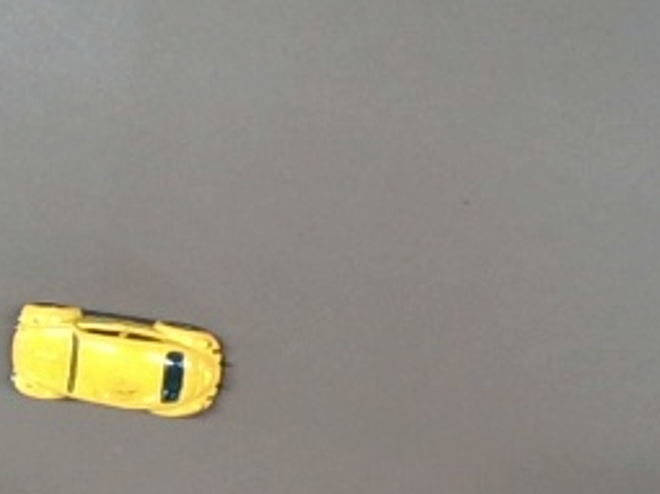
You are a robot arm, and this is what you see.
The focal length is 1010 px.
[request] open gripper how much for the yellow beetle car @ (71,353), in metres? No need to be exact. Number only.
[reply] 0.05
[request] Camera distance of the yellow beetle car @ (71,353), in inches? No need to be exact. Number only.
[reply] 19
